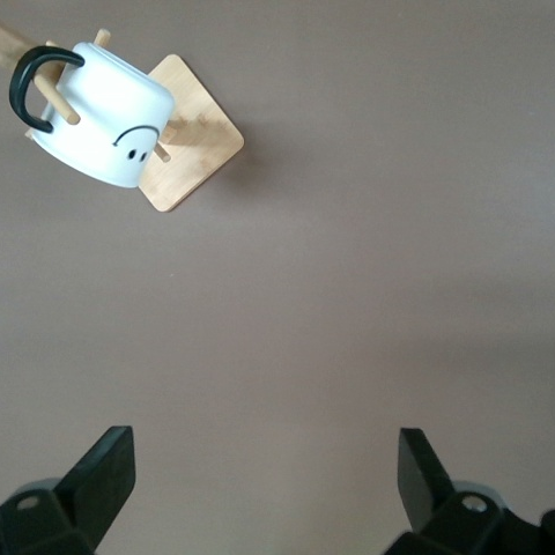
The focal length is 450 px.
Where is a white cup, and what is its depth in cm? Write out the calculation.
Pixel: (123, 109)
Edge pixels: (60, 159), (112, 55)
Span in the image = √((112 - 60)² + (159 - 55)²) = 116 px
Physical span ≈ 9.1 cm
Depth = focal length × physical span / span in the image = 450 × 9.1 / 116 = 35.3 cm
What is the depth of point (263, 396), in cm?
66.1
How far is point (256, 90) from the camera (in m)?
0.615
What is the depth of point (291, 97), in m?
0.610
